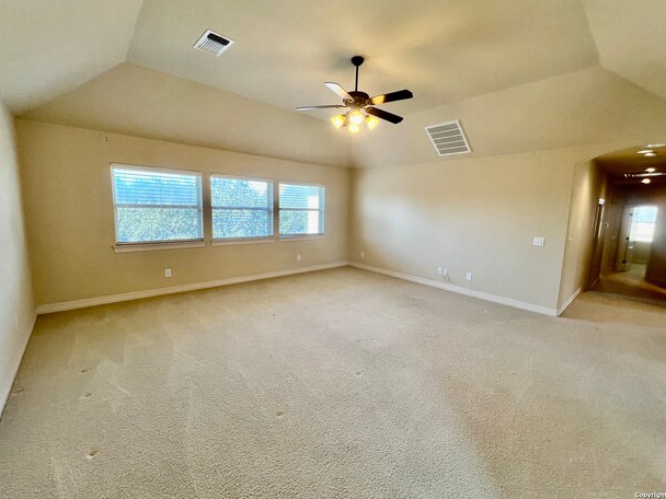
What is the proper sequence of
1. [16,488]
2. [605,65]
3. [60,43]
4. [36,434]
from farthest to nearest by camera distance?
[605,65] → [60,43] → [36,434] → [16,488]

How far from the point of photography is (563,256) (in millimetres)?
4030

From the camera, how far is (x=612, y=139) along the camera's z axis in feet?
11.4

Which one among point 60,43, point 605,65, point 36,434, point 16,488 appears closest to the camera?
point 16,488

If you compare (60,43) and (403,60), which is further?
(403,60)

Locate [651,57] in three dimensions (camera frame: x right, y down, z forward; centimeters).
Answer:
(263, -159, 224)

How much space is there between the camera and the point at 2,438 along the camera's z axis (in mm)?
1790

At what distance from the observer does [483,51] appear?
265 centimetres

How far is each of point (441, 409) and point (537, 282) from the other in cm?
326

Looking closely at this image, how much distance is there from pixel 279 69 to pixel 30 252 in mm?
3865

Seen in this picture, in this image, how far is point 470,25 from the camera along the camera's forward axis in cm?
228

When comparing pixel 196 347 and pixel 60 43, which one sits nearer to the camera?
pixel 60 43

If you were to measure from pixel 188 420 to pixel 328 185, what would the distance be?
5.46 m

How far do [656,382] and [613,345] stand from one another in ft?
2.59

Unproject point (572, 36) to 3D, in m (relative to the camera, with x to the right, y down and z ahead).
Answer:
(2.05, -1.83, 2.32)

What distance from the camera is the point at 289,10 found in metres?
2.22

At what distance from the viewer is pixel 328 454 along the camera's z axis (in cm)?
172

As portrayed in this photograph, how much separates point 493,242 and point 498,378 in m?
2.82

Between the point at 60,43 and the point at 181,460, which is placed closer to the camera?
the point at 181,460

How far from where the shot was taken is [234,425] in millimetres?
1938

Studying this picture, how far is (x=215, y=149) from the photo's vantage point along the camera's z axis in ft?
16.0

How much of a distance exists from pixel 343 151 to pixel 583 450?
18.6 ft

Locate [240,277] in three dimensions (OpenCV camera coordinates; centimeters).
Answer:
(-182, 54, 550)
